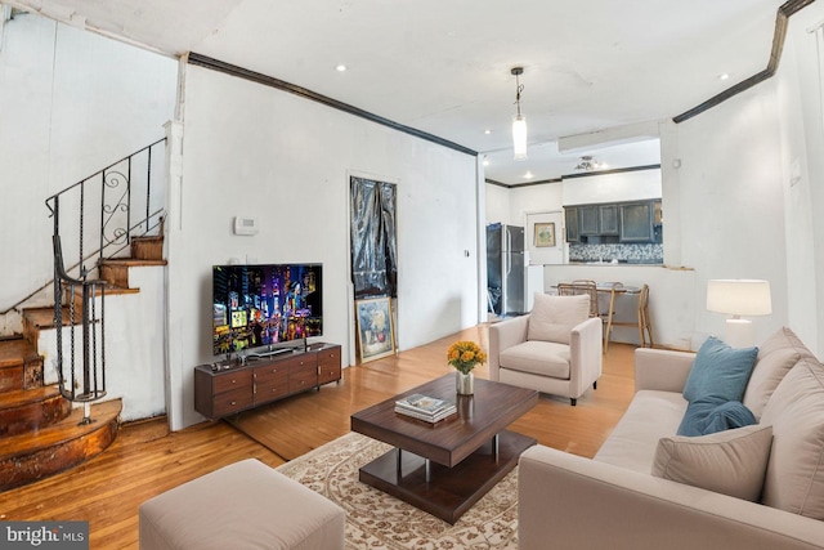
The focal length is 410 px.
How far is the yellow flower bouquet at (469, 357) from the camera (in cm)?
256.6
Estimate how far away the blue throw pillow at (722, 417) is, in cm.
155.6
